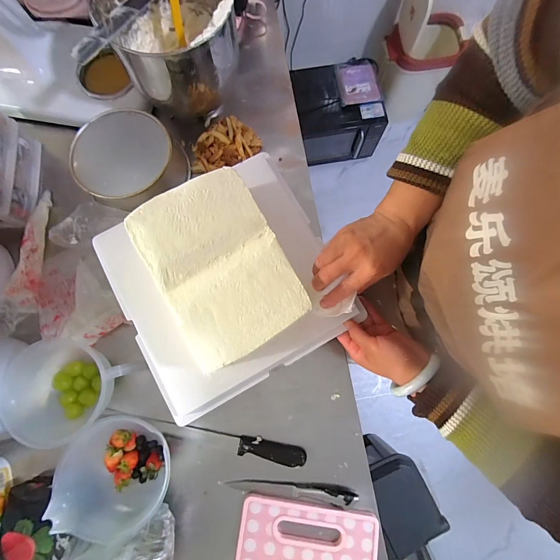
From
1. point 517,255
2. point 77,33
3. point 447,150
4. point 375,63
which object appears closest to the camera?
point 517,255

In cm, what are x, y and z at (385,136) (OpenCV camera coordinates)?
(49.0, -67.1, 138.9)

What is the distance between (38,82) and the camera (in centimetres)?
58.7

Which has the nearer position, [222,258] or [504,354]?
[504,354]

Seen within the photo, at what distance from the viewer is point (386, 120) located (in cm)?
116.3

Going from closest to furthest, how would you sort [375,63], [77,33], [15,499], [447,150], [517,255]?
[517,255] → [447,150] → [15,499] → [77,33] → [375,63]

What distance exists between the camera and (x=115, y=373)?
470mm

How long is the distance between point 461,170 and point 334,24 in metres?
1.10

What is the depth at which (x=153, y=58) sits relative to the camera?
45.1cm

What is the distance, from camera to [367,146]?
1265mm

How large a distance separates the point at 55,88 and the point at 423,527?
4.641 ft

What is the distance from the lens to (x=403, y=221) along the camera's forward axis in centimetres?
36.1

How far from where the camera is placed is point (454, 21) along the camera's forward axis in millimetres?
1071

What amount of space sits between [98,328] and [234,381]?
296 millimetres

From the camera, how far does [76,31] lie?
2.072 ft

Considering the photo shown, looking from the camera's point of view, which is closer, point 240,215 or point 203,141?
point 240,215

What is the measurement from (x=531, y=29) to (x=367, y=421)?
1245 millimetres

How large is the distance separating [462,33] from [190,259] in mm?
1380

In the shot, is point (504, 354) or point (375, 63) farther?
point (375, 63)

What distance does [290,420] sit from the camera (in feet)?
1.73

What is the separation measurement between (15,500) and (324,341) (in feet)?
1.79

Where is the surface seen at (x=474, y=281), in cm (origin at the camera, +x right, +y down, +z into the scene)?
(16.9, 0.1, 26.0)

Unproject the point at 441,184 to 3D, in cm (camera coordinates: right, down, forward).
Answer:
(18.4, -10.9, 34.1)
